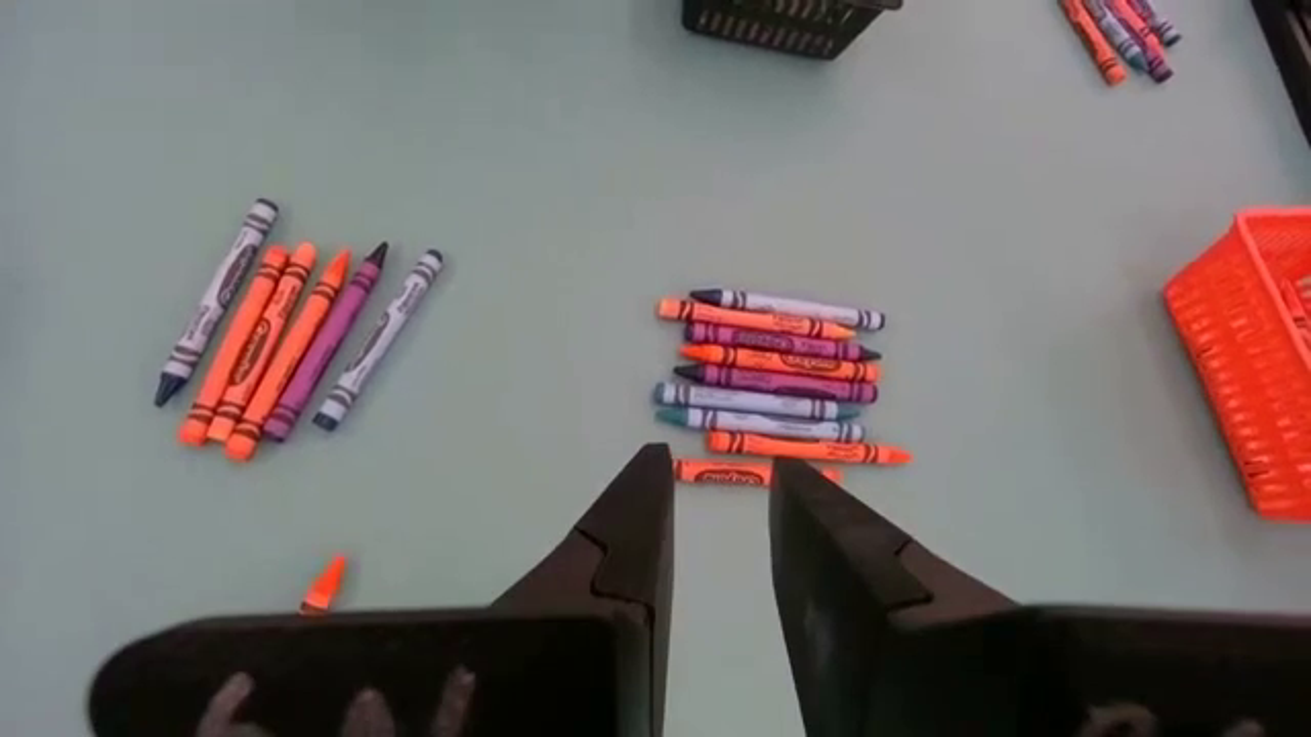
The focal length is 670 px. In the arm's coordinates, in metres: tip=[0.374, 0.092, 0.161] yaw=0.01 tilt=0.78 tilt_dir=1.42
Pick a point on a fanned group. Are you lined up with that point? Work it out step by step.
Fanned group: at (289, 330)
Going straight down, the gripper lands at: (630, 584)
Gap right in the image ≈ -0.140 m
Gap up in the image ≈ 0.092 m
Image right, in the arm's axes = (cos(yaw), sin(yaw)) = (cos(0.01), sin(0.01)) = (1.000, 0.010)
Image up, in the arm's axes = (-sin(yaw), cos(yaw)) = (-0.010, 1.000)
Move = gap right × image right + gap up × image up = -0.140 × (1.000, 0.010) + 0.092 × (-0.010, 1.000) = (-0.141, 0.091) m
Goal = tip + move = (0.374, 0.092) + (-0.141, 0.091) = (0.233, 0.183) m
Length of the move = √((-0.141)² + 0.091²) = 0.168 m
Lined up (within 0.02 m)? 0.168 ≥ 0.02, so no
